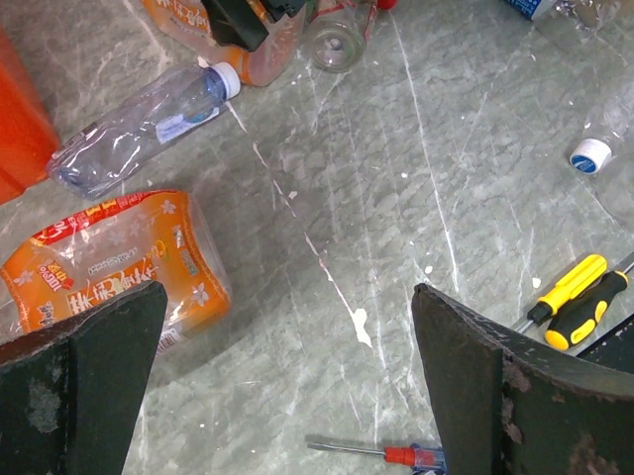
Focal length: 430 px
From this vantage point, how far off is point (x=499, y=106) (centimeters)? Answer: Approx. 46.2 cm
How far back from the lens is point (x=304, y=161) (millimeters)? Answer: Approx. 407 mm
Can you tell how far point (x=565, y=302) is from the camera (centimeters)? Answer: Approx. 39.2 cm
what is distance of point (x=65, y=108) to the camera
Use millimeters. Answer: Approx. 386 mm
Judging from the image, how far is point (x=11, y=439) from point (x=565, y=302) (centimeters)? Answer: Approx. 42.5 cm
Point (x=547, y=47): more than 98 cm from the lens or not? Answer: No
